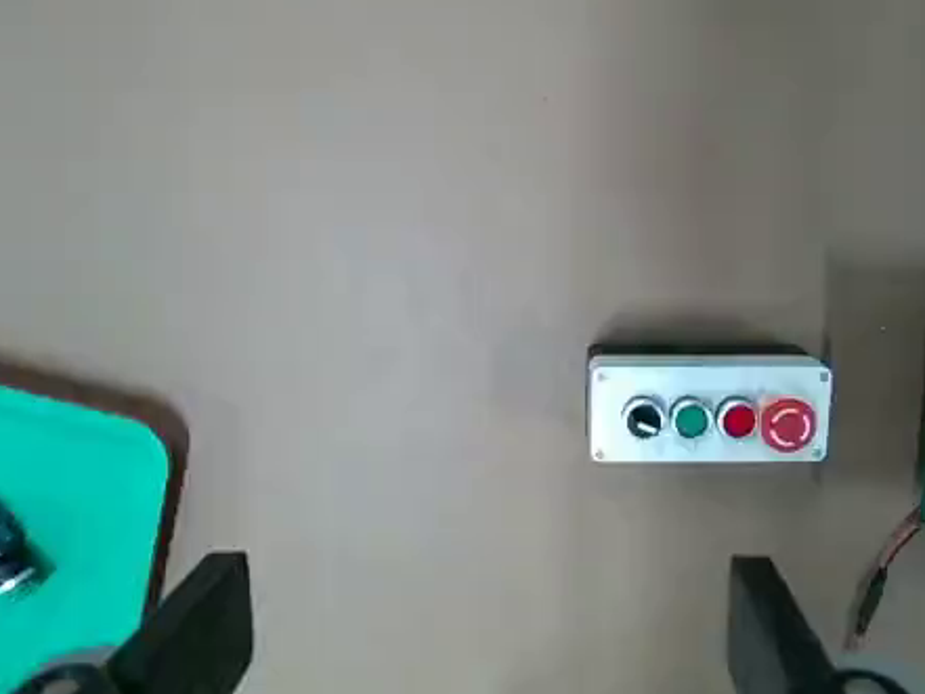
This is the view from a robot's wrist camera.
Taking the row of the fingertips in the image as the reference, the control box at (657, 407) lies above it.
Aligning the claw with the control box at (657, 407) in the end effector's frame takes 0.09 meters right and 0.07 meters down.
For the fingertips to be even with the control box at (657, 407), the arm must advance 0.41 meters.
